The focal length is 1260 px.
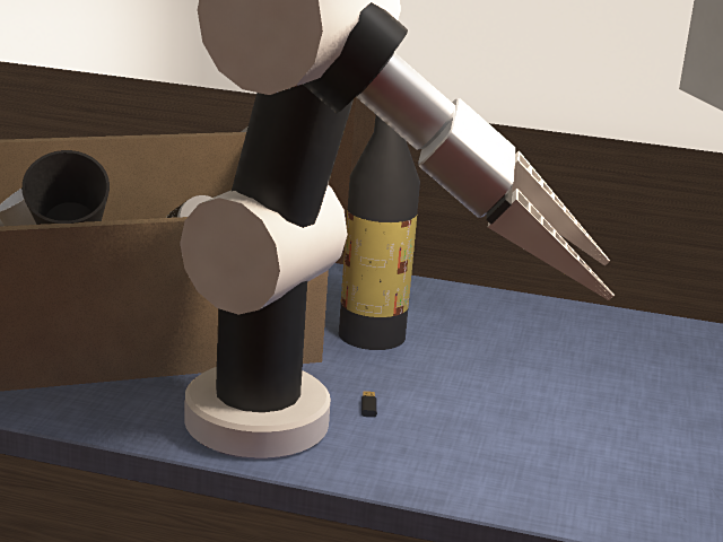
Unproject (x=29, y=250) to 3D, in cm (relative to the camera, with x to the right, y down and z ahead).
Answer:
(-31.7, -2.0, 119.4)

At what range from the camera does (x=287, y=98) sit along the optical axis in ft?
3.409

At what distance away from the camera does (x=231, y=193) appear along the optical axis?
1.095 metres

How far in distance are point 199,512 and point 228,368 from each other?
1.569 metres

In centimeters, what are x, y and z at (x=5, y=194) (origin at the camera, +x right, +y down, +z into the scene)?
(-41.7, -8.9, 145.8)

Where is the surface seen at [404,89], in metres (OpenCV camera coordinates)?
(0.032, -0.134, 0.929)

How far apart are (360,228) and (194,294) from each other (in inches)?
7.71

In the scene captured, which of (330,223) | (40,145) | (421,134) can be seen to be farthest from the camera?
(40,145)

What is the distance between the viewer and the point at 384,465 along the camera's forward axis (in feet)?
3.813

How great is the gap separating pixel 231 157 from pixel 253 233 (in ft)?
1.567

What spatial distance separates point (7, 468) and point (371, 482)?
1822 millimetres

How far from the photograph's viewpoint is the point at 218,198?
1.083m

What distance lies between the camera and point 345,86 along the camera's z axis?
2.994ft

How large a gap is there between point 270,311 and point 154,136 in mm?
453

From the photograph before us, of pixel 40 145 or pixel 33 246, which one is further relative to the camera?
pixel 40 145

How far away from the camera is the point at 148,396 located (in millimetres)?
1251

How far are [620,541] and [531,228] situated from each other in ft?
1.037

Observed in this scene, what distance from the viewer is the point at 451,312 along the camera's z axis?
1.501 metres

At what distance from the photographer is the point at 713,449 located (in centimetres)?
123.7

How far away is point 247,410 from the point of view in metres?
1.166

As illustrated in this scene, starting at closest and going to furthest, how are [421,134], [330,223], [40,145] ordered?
[421,134] → [330,223] → [40,145]

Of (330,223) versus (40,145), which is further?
(40,145)
